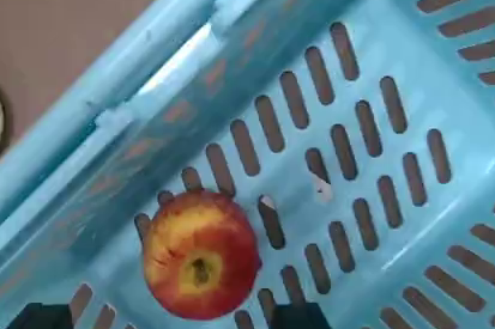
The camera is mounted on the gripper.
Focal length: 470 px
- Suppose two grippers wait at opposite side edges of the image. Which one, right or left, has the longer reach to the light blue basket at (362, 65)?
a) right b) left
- b
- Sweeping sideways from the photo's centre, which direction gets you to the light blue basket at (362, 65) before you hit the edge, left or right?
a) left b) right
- b
